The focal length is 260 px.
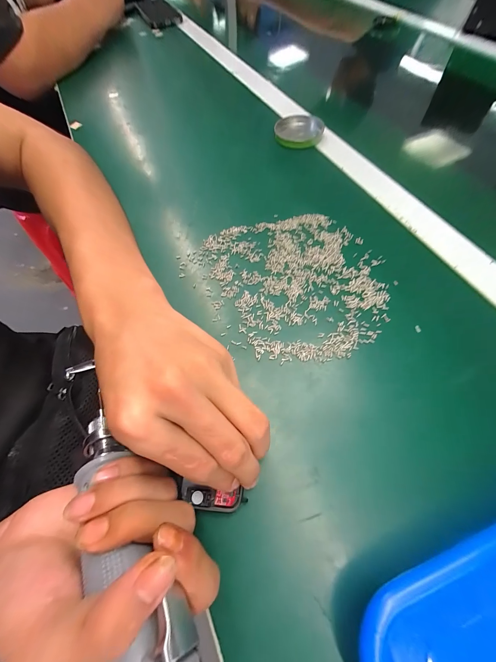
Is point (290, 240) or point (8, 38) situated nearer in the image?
point (290, 240)

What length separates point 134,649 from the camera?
10.3cm

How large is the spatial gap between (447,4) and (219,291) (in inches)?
68.18

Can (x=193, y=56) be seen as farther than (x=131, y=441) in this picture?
Yes

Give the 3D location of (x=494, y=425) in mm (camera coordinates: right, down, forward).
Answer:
(180, 69, 190)

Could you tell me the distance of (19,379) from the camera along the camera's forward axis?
0.277 metres

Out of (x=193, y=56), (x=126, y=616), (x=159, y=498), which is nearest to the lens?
(x=126, y=616)

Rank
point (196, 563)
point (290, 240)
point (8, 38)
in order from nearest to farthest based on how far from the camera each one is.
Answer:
1. point (196, 563)
2. point (290, 240)
3. point (8, 38)

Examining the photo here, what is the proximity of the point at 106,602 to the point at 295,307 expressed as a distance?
0.677ft

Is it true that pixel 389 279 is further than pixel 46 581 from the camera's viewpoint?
Yes

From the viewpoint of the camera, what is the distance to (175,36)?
0.563 metres

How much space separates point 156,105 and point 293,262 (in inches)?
33.96

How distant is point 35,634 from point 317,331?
219mm

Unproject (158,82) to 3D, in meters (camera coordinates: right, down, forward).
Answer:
(-0.238, -0.660, 0.691)

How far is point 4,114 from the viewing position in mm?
219

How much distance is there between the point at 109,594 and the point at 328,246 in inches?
11.16

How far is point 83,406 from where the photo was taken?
272 millimetres

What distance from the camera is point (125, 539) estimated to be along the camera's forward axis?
0.123 meters

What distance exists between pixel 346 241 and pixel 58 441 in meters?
0.347

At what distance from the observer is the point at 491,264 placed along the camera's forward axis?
246 millimetres

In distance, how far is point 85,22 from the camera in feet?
1.805

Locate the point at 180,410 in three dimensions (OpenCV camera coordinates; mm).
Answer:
(-30, 36, 117)

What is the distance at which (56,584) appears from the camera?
11.5 cm
